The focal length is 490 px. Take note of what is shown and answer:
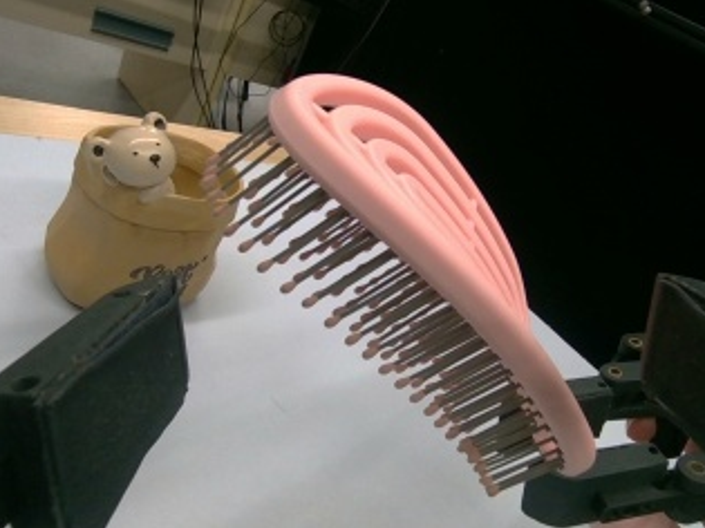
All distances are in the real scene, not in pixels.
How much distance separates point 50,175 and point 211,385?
186 millimetres

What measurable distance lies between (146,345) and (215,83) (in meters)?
1.680

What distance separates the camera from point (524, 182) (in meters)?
1.223

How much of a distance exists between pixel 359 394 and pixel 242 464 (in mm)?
91

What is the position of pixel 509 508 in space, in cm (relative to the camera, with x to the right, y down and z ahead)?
(9.2, 14.3, 28.0)

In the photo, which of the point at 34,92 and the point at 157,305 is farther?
the point at 34,92

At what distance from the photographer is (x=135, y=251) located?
0.760 ft

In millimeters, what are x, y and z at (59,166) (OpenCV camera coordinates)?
(-197, -66, 330)

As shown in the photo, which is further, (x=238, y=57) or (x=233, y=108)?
(x=233, y=108)

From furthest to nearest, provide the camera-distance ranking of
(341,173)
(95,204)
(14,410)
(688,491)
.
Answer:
1. (95,204)
2. (688,491)
3. (341,173)
4. (14,410)

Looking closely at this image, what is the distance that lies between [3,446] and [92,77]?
2.126 metres

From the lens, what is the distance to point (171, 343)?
3.36 inches

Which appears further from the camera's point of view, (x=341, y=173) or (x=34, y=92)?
(x=34, y=92)

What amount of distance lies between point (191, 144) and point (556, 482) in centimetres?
24.3

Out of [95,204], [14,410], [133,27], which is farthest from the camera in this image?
[133,27]

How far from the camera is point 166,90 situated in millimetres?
1689

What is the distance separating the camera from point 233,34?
1.508 m

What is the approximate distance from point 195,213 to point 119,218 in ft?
0.109

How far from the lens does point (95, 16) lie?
1.263 metres

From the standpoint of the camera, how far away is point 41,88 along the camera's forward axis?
63.24 inches

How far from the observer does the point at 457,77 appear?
4.454 feet

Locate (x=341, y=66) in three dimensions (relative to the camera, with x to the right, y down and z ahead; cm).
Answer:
(-3.1, -56.9, 139.4)

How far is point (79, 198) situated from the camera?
22.7cm
